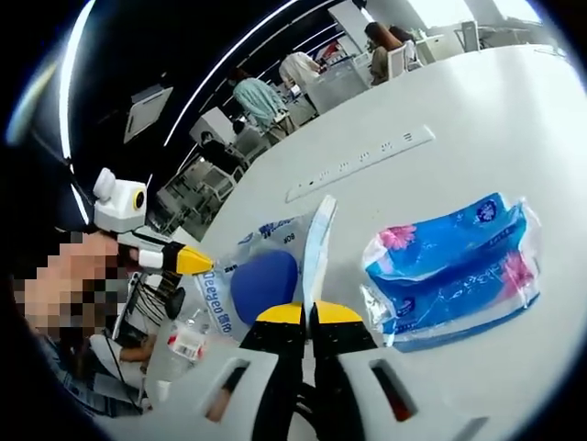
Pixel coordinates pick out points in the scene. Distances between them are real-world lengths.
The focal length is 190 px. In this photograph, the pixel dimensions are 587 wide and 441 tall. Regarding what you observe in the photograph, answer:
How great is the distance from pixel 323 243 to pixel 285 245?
5.9 cm

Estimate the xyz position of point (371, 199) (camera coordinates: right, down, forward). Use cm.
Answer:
(8.5, -1.9, 23.6)

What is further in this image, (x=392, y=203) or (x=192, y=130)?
(x=192, y=130)

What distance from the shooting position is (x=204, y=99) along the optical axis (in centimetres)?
412.0

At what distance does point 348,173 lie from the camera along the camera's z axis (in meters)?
0.31

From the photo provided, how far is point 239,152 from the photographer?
279.3cm

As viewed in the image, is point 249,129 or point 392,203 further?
point 249,129

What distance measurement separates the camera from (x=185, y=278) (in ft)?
1.62

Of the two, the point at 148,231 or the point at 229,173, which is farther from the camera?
the point at 229,173

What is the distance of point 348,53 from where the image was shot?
12.705ft

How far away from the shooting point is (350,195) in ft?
0.88

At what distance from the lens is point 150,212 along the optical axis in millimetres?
4030

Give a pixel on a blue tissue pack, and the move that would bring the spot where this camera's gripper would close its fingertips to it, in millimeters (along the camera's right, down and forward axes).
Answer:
[454, 272], offset (89, -17, -32)

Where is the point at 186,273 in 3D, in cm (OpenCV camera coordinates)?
(-14.4, 7.2, 19.8)

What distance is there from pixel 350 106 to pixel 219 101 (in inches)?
218.25

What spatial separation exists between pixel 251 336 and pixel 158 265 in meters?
0.18

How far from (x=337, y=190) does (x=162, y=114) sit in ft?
15.08

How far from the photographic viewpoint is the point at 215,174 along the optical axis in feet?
9.08
